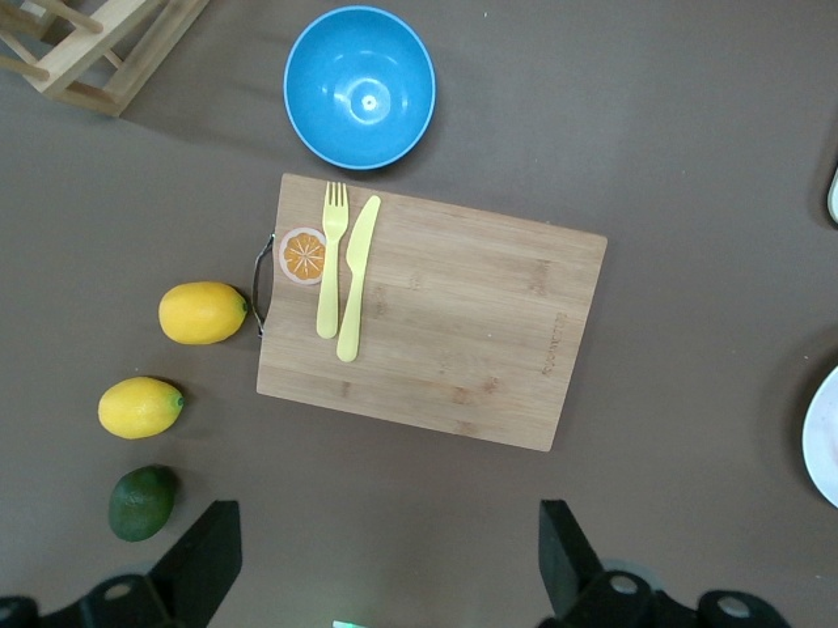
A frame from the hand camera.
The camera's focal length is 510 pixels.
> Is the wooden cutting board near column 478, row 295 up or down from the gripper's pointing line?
It's up.
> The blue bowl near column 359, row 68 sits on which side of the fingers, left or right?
It's left for the blue bowl near column 359, row 68.
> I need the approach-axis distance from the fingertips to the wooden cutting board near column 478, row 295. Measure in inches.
Looks like 14.2 in.
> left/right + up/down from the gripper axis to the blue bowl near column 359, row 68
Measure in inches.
It's 2.0 in left and 10.6 in up in the gripper's frame.
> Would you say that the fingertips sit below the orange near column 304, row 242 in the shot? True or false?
True.
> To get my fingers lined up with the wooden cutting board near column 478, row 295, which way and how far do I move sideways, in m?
Probably 0.066 m right.
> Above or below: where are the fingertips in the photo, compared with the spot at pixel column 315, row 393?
In the photo, the fingertips are below the spot at pixel column 315, row 393.
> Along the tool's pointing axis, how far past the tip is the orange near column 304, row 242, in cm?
Looks like 35.7 cm.
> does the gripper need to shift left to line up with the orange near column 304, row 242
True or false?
true
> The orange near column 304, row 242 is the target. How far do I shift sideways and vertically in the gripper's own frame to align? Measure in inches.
The in-plane displacement from the gripper axis to the orange near column 304, row 242 amounts to 4.3 in left and 4.3 in up.
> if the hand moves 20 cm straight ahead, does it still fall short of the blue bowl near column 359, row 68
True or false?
true
